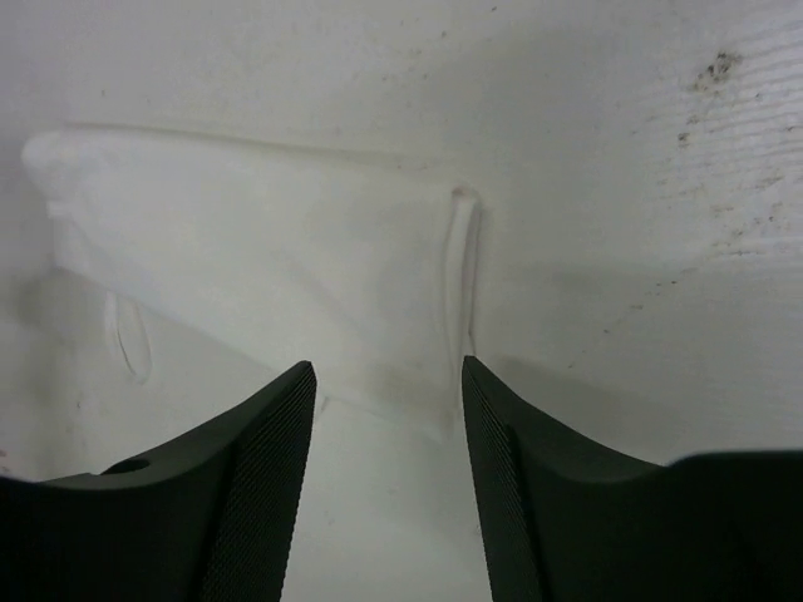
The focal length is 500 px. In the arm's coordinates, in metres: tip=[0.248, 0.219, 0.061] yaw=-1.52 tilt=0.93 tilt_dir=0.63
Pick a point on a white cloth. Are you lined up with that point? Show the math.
White cloth: at (296, 256)
Where the gripper would land if lowered vertically: (462, 342)
Error right in the picture ≈ -0.087 m
Error up in the picture ≈ 0.031 m
Picture right, in the arm's axes = (cos(yaw), sin(yaw)) = (cos(-1.52), sin(-1.52)) = (0.051, -0.999)
Picture up, in the arm's axes = (-sin(yaw), cos(yaw)) = (0.999, 0.051)
Move = error right * picture right + error up * picture up = -0.087 * (0.051, -0.999) + 0.031 * (0.999, 0.051) = (0.027, 0.088) m
Goal = tip + move = (0.248, 0.219) + (0.027, 0.088) = (0.275, 0.307) m
Distance to move = sqrt(0.027^2 + 0.088^2) = 0.092 m
Lined up (within 0.02 m)? 0.092 >= 0.02, so no
